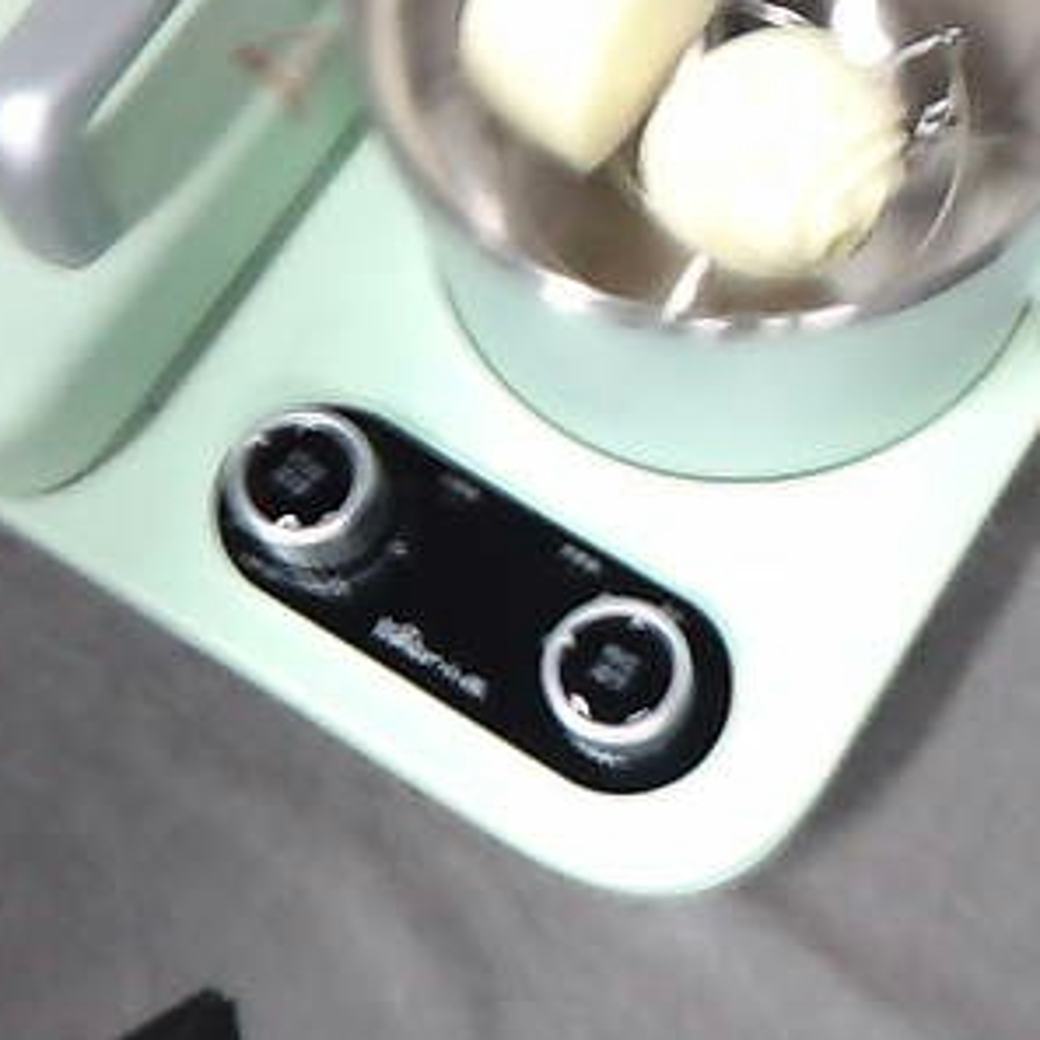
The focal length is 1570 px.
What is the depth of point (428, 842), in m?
0.41
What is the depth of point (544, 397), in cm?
36.8
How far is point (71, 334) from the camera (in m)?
0.36
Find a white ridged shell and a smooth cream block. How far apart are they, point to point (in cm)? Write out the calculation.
White ridged shell: at (772, 148), depth ≈ 32.5 cm
Smooth cream block: at (597, 5), depth ≈ 32.6 cm
Offset in the image plane ≈ 4.7 cm
Depth offset = 32.6 - 32.5 = 0.1 cm
Distance = √(offset in the image plane² + depth offset²) = √(4.7² + 0.1²) = 4.7 cm
